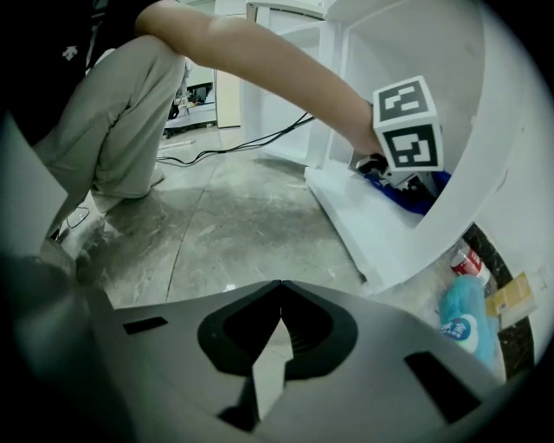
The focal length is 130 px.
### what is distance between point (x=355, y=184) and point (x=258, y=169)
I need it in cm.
30.6 centimetres.

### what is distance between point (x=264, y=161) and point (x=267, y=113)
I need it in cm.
16.8 centimetres.

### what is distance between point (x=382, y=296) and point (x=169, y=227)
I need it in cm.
38.7 centimetres.

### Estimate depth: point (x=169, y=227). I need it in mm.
219 millimetres.

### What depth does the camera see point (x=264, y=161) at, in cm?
46.9 centimetres.

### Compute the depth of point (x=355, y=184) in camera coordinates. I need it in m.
0.208 metres.

